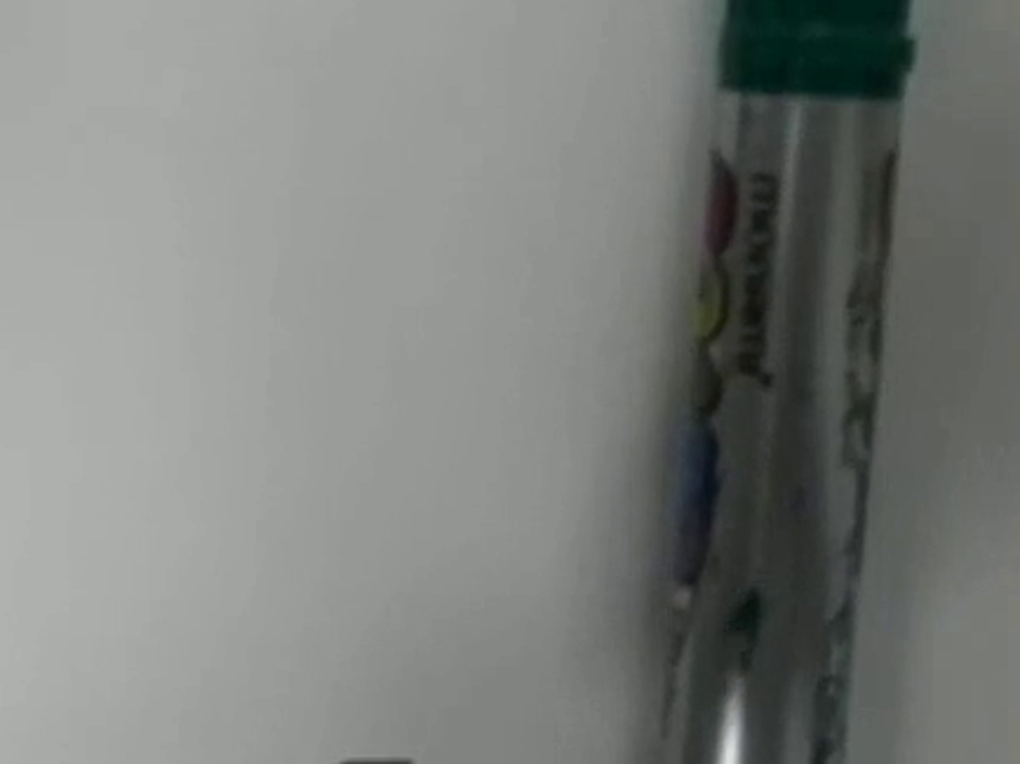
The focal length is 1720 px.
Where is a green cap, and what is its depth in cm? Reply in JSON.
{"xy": [823, 17], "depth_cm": 15.2}
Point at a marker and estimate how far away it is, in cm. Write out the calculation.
Position in the image: (772, 504)
Edge pixels: (694, 347), (879, 365)
Apparent size = √((879 - 694)² + (365 - 347)²) = 186 px
Real size ≈ 1.8 cm
Distance from the camera = focal length · real size / apparent size = 1720 · 1.8 / 186 = 16.6 cm
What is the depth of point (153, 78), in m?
0.172
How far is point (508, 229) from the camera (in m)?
0.175
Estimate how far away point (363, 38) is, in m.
0.169
